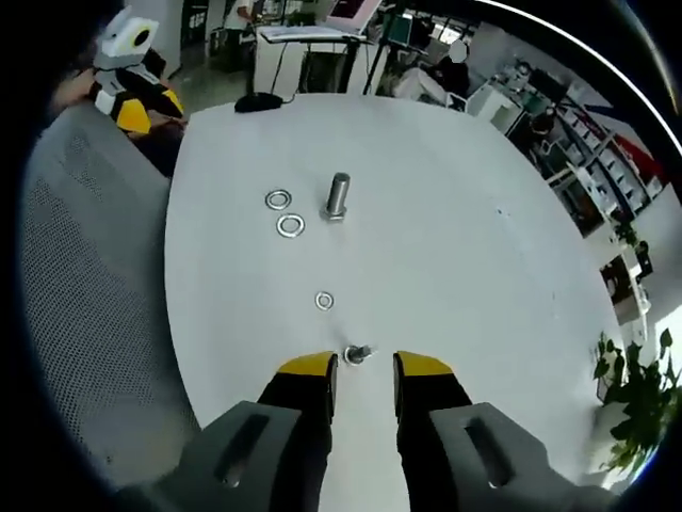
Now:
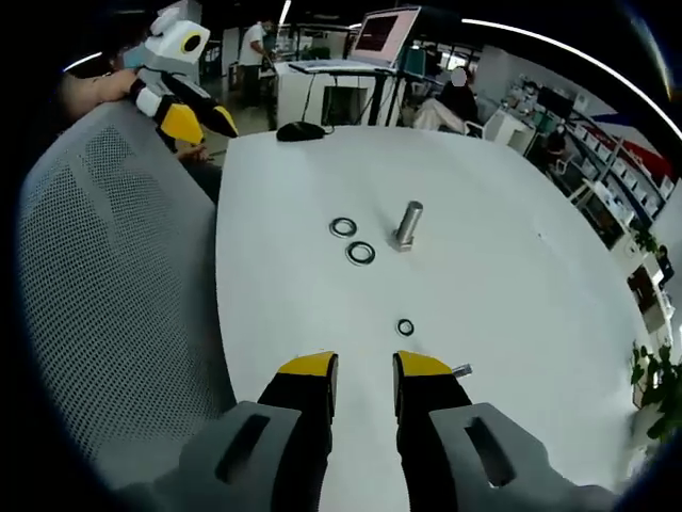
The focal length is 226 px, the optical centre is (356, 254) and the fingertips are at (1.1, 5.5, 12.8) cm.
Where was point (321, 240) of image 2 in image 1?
[255, 213]
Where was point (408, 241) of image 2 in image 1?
[339, 213]
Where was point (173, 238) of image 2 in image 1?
[127, 219]
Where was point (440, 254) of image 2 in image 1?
[374, 227]
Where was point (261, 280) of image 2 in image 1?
[199, 253]
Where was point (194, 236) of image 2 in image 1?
[147, 214]
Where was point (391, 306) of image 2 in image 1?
[313, 280]
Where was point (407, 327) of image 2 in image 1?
[327, 300]
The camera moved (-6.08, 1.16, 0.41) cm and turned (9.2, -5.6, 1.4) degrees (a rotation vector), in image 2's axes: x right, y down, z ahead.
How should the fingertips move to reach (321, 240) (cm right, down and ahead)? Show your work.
Match in image 1: (255, 213)
Lens distortion: too large to triangulate
Estimated depth ~ 28.2 cm
Right of the camera = (x - centre x) * depth / focal length = (321 - 356) * 28.2 / 226 = -4.4 cm
Down from the camera = (y - centre y) * depth / focal length = (240 - 254) * 28.2 / 226 = -1.7 cm
Offset = (right, down, depth) - fingertips = (-4.4, -1.7, 28.2) - (1.1, 5.5, 12.8) = (-5.5, -7.2, 15.4) cm
Between the fingers? no
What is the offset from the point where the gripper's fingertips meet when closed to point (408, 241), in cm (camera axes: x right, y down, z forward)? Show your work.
Match in image 1: (339, 213)
Lens distortion: small
Without the rotation = (339, 213) rotated by (-9.2, 5.6, -1.4) degrees = (361, 250)
Parallax in x = 361 - 408 = -47 px
Pixels from centre = 361 - 356 = 5 px
Depth = (focal length * move right - pixels from centre * move ahead) / parallax = (226 * (-6.08) - 5 * 0.41) / (-47) = (-1374.08 - 2.05) / (-47) = -1376.13 / (-47) = 29.3 cm
Right of the camera = (x - centre x) * depth / focal length = (408 - 356) * 29.3 / 226 = 6.7 cm
Down from the camera = (y - centre y) * depth / focal length = (241 - 254) * 29.3 / 226 = -1.7 cm
Offset = (right, down, depth) - fingertips = (6.7, -1.7, 29.3) - (1.1, 5.5, 12.8) = (5.6, -7.2, 16.5) cm
Between the fingers? no
